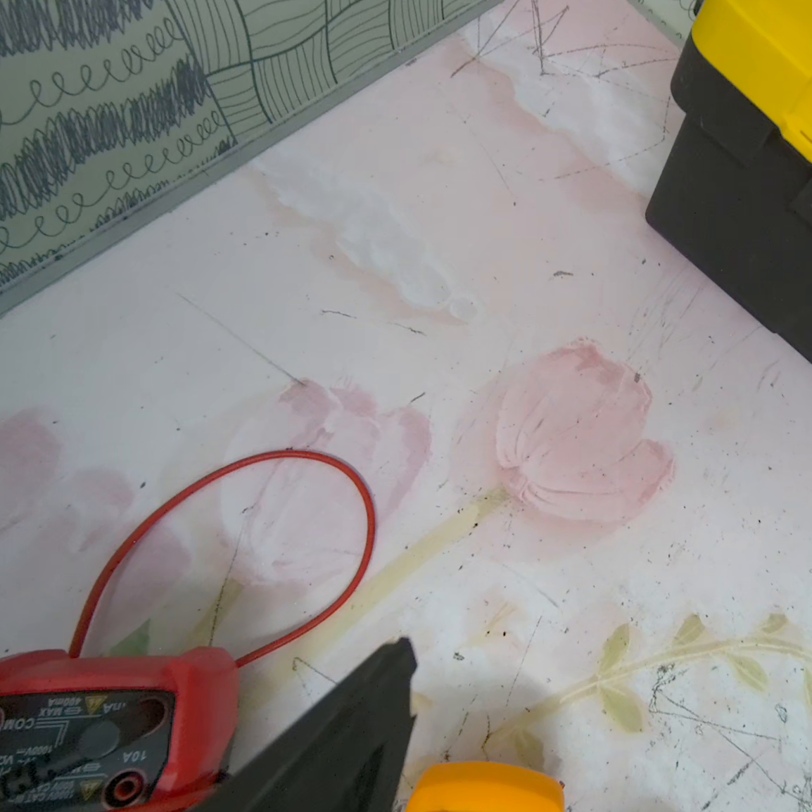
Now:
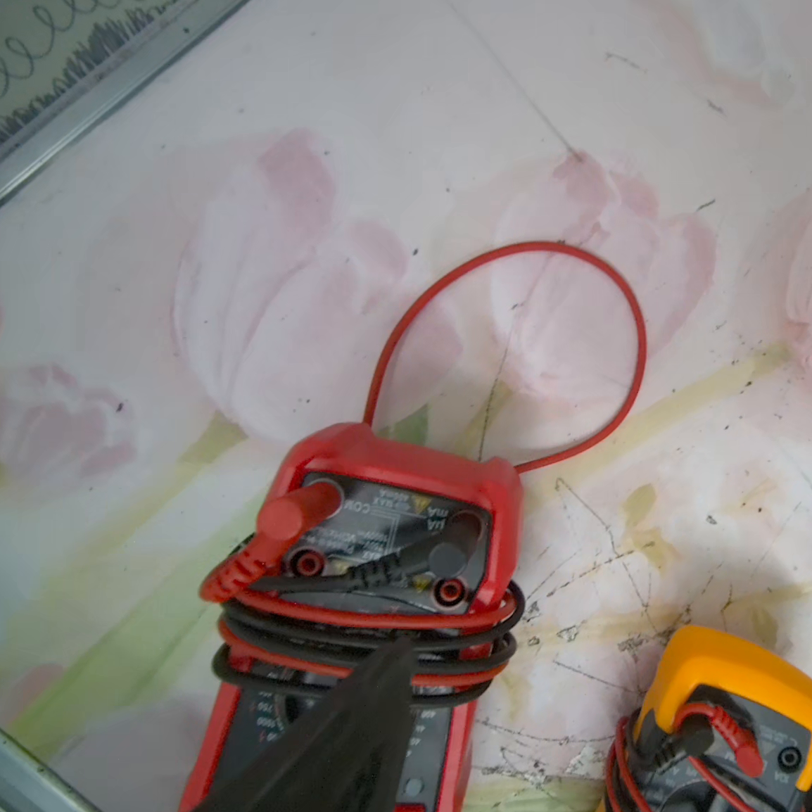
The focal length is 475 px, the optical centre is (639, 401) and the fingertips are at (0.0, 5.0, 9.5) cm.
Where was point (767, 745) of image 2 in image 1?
out of view
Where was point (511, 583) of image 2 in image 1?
[223, 769]
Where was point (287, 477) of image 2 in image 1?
out of view
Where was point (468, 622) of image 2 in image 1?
[140, 811]
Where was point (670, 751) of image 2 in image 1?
out of view
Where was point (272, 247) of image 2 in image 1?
out of view
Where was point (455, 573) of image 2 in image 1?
[129, 764]
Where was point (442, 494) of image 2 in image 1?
[120, 687]
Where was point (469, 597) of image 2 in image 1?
[149, 789]
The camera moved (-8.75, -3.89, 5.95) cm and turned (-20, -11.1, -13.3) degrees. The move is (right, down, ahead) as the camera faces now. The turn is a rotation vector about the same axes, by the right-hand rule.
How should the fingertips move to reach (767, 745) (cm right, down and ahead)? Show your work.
In image 1: out of view, so can't triangulate
Estimated depth ≈ 17.4 cm
Right of the camera ≈ 4.7 cm
Down from the camera ≈ 11.8 cm
Offset = (right, down, depth) − fingertips = (4.7, 11.8, 17.4) − (0.0, 5.0, 9.5) = (4.7, 6.8, 7.9) cm
If I closed now, would that point be between the fingertips? no
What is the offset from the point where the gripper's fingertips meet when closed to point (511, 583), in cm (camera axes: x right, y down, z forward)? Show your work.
In image 1: (223, 769)
Lens distortion: small
Without the rotation = (223, 769) rotated by (20, 11.1, 13.3) degrees = (368, 461)
Parallax in x = 368 − 511 = -143 px
Pixels from centre = 368 − 639 = -271 px
Depth = (focal length × move right − pixels from centre × move ahead) ÷ parallax = (475 × (-8.75) − (-271) × 5.95) ÷ (-143) = (-4156.25 − (-1612.45)) ÷ (-143) = -2543.8 ÷ (-143) = 17.8 cm
Right of the camera ≈ -4.8 cm
Down from the camera ≈ 6.4 cm
Offset = (right, down, depth) − fingertips = (-4.8, 6.4, 17.8) − (0.0, 5.0, 9.5) = (-4.8, 1.4, 8.3) cm
If I closed now, would that point be between the fingertips? no
